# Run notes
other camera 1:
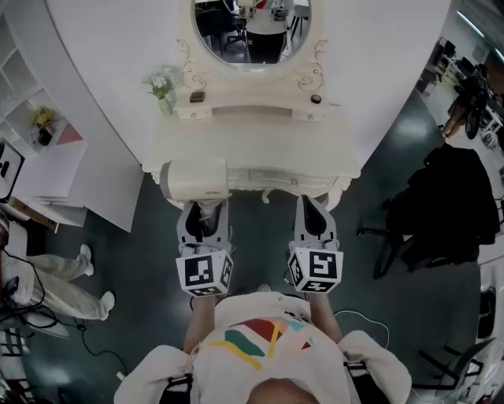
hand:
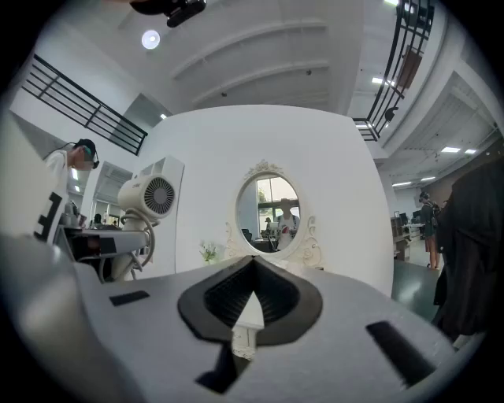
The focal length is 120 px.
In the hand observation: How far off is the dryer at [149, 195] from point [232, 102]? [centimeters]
About 509.5 centimetres
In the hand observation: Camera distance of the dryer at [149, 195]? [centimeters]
About 14.0 centimetres
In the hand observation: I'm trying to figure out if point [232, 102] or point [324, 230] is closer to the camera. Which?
Point [324, 230]
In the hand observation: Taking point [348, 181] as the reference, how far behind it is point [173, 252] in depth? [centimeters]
About 34.3 centimetres
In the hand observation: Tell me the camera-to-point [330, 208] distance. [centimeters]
About 68.9 centimetres
